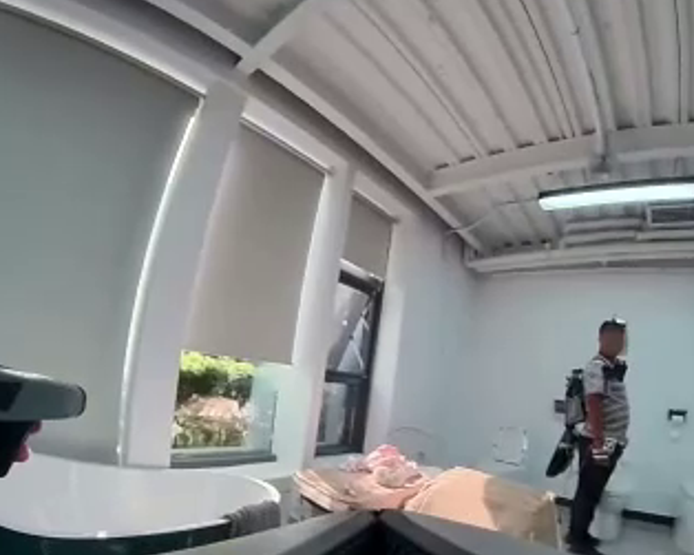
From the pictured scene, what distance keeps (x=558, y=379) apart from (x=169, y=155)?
3773 millimetres

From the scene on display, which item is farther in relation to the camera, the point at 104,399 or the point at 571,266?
the point at 571,266

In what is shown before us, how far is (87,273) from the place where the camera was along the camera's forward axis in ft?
4.536

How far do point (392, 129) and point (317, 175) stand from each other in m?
0.660

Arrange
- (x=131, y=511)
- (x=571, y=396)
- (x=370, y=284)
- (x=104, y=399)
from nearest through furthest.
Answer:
(x=131, y=511) → (x=104, y=399) → (x=571, y=396) → (x=370, y=284)

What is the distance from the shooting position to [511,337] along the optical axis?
3.446 meters

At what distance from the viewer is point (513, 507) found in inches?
39.82

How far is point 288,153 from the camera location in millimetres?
2307

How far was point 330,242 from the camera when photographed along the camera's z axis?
2283mm

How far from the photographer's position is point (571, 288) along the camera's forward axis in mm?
3166

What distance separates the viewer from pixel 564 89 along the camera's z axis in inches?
67.27

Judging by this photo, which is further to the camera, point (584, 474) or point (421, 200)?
point (421, 200)

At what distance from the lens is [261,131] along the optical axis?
2.144 metres

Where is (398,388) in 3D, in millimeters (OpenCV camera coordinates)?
(427, 914, 2635)

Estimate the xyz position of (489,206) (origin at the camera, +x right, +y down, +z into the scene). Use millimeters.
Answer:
(1399, -745, 3182)

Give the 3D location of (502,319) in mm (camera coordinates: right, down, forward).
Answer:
(1806, 444, 3592)

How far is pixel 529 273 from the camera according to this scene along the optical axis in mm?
3562

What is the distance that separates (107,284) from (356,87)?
6.136 feet

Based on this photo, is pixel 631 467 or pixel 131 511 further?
pixel 631 467

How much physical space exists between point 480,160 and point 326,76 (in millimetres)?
1313

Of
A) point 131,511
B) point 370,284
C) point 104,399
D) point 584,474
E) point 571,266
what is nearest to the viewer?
point 131,511

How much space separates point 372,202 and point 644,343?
2.946 m

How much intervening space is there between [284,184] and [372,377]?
1.673 meters
